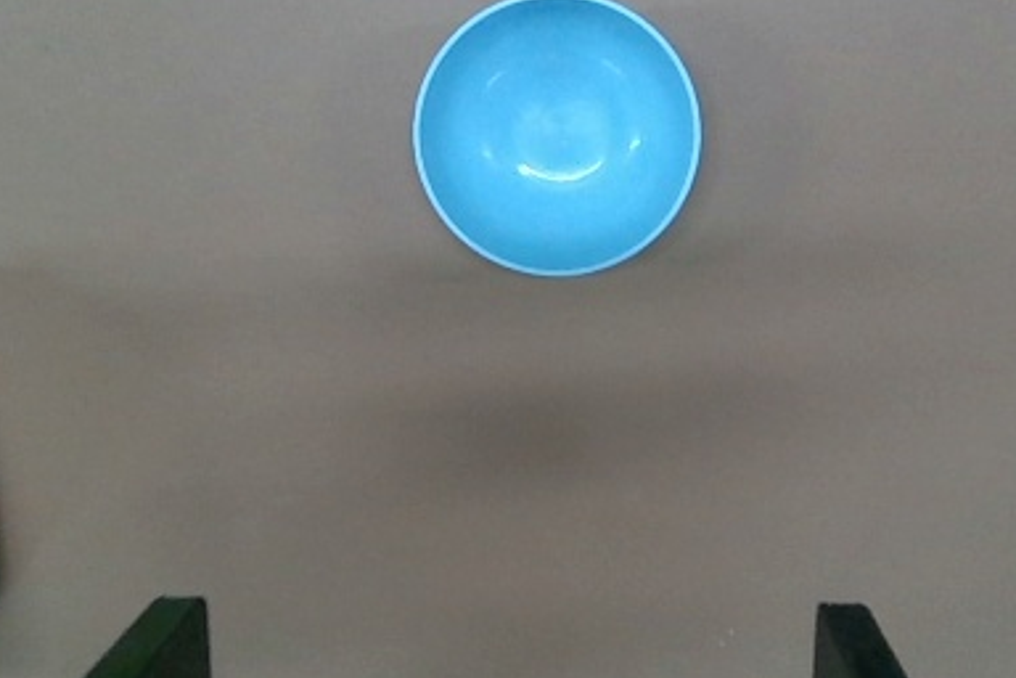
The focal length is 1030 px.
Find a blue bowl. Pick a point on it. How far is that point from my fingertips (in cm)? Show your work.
Where the fingertips would meet: pixel (518, 624), depth ≈ 16.4 cm
Blue bowl: pixel (559, 131), depth ≈ 51.8 cm
Ahead = object depth − fingertip depth = 51.8 − 16.4 = 35.4 cm
Right of the fingertips ≈ -0.1 cm
Down from the fingertips ≈ -11.5 cm
Straight-line distance = √(ahead² + right² + down²) = √(35.4² + (-0.1)² + (-11.5)²) = 37.2 cm
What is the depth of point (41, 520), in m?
0.57
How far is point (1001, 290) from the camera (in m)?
0.55
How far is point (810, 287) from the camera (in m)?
0.55
